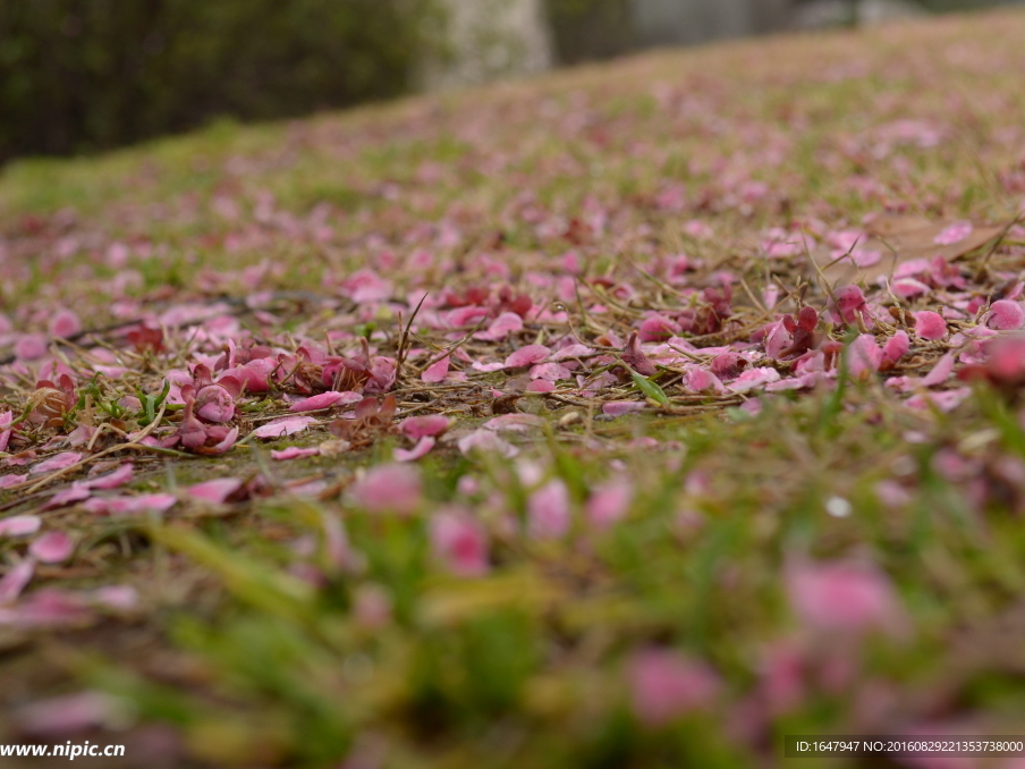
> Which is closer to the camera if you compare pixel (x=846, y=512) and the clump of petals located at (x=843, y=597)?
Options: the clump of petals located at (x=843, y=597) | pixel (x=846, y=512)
the clump of petals located at (x=843, y=597)
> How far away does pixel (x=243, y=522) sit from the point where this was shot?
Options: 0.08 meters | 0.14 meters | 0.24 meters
0.24 meters
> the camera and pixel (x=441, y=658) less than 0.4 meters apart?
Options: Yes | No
Yes
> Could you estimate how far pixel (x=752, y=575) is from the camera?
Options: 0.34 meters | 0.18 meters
0.18 meters
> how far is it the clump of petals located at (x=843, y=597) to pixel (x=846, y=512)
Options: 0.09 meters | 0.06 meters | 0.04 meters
0.04 meters
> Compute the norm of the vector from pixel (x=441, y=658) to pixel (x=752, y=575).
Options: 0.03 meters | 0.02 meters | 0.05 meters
0.05 meters
